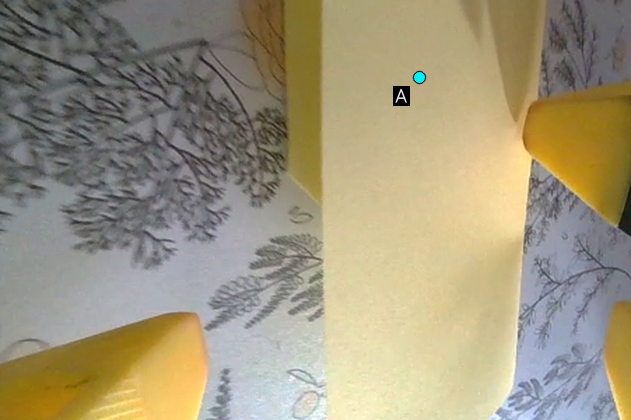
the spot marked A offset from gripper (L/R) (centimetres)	right by 0.4
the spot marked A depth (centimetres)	13.4
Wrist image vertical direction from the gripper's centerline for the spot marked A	up
